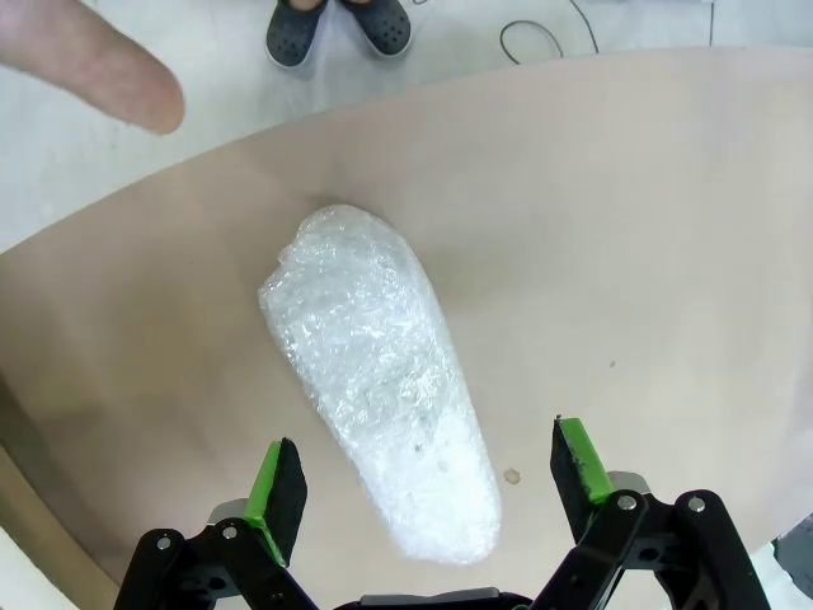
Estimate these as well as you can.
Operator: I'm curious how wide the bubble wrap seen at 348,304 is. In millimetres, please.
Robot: ~54mm
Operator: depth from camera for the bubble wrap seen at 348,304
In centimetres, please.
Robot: ~14.8cm
